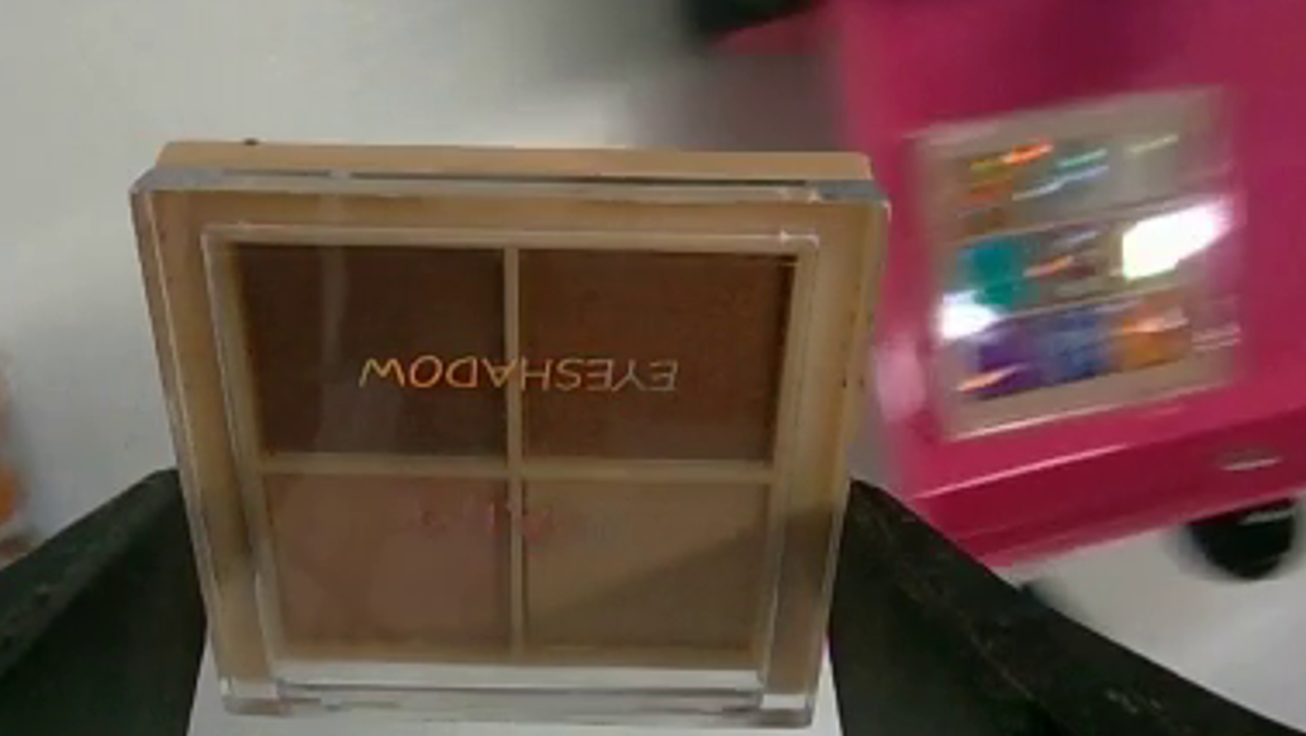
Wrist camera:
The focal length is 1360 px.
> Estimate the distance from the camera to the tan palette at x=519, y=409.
Around 0.13 meters.
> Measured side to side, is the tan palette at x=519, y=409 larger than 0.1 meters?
nope
